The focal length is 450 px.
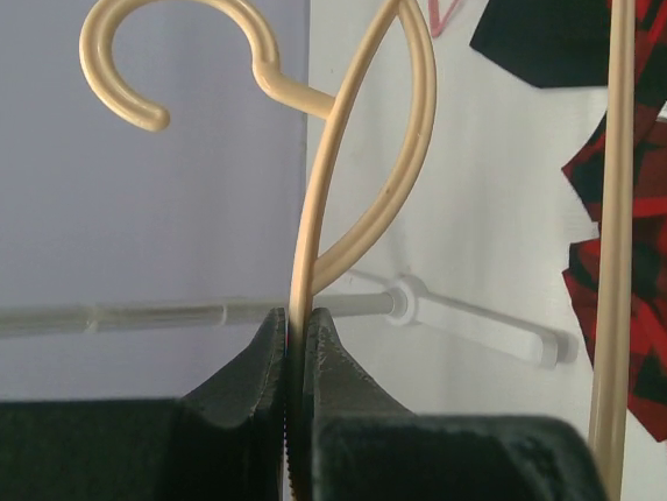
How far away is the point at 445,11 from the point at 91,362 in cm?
60.7

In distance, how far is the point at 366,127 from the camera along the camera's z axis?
0.605 meters

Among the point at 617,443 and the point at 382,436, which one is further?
the point at 617,443

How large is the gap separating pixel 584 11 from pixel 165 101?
0.498m

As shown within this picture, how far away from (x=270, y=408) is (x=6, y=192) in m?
0.571

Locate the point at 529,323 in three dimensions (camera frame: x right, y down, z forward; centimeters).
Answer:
(19.0, 7.1, 44.2)

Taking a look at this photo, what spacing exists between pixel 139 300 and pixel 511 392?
47.3cm

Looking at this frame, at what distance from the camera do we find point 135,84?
582 mm

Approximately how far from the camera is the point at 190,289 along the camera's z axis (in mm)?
651

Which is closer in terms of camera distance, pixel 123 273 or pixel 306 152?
pixel 123 273

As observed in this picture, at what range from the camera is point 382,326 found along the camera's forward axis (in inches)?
23.29

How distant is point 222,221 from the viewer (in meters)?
0.675

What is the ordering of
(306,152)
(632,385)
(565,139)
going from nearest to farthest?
(632,385) → (565,139) → (306,152)

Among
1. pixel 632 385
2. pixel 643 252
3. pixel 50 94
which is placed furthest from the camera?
pixel 50 94

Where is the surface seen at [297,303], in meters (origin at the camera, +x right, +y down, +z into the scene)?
(-0.011, 0.016, 0.136)

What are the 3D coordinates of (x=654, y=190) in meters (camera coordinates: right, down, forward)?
(0.190, -0.035, 0.267)

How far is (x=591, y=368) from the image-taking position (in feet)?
1.314

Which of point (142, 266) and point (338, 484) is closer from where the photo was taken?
point (338, 484)

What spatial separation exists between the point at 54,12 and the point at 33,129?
0.465 feet

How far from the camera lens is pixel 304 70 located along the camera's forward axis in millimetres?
720

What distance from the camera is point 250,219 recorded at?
2.311 ft

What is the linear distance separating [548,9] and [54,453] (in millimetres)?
486

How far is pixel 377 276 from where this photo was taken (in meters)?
0.595
